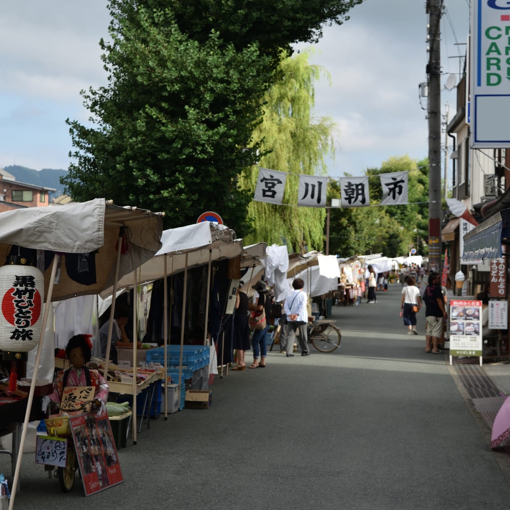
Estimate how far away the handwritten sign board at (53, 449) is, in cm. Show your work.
Edge pixels: (51, 436), (51, 465)
True size ≈ 27.0 cm
Apparent size = 465 − 436 = 29 px
Focal length ≈ 780 px
Distance from the camera = focal length × true size / apparent size = 780 × 27.0 / 29 = 726.2 cm
